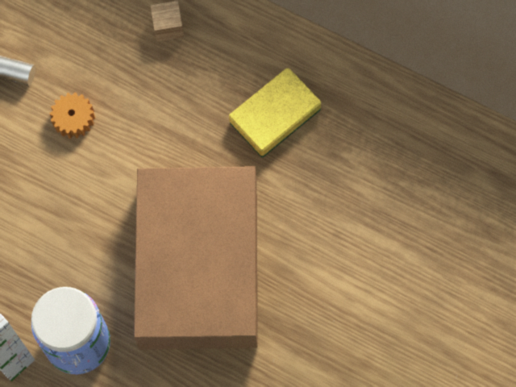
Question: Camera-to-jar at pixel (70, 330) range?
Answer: Roughly 1.86 meters.

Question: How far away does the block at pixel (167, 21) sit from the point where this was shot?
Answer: Approximately 2.07 meters.

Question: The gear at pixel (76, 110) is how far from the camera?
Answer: It's 2.06 meters away.

